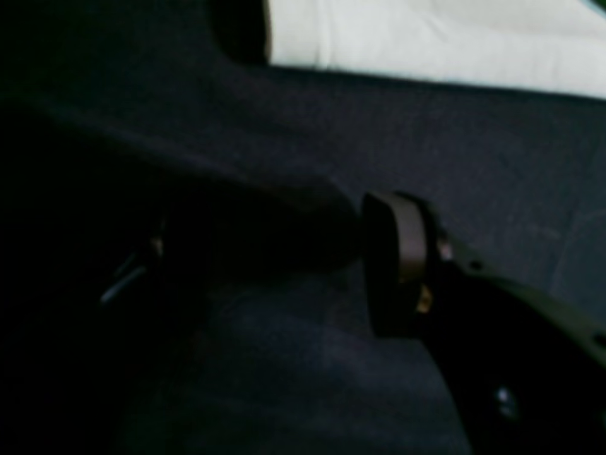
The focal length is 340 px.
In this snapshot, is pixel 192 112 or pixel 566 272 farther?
pixel 566 272

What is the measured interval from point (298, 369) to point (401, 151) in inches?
3.73

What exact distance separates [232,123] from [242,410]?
108 millimetres

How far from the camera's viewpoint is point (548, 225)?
0.161m

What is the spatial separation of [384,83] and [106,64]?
0.094 meters

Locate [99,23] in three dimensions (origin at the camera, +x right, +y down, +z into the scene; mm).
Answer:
(-61, -61, 101)

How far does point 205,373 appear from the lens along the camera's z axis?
0.127 metres

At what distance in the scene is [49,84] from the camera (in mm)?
100

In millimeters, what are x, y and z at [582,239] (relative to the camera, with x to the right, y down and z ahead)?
(135, 6, 168)

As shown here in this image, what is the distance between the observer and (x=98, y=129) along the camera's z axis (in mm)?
105

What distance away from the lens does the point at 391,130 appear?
133mm

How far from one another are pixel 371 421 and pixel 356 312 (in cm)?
5.2

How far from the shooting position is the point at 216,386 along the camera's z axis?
0.423 ft

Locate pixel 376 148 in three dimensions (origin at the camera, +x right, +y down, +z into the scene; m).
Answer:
(0.028, -0.030, 0.132)

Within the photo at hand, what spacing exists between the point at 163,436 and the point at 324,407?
64mm

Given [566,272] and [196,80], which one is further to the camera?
[566,272]

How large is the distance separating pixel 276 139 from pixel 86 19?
0.067 m

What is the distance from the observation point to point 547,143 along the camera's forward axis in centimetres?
15.4

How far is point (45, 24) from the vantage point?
0.320ft

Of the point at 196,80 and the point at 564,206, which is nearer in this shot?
the point at 196,80

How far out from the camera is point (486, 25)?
0.136 m
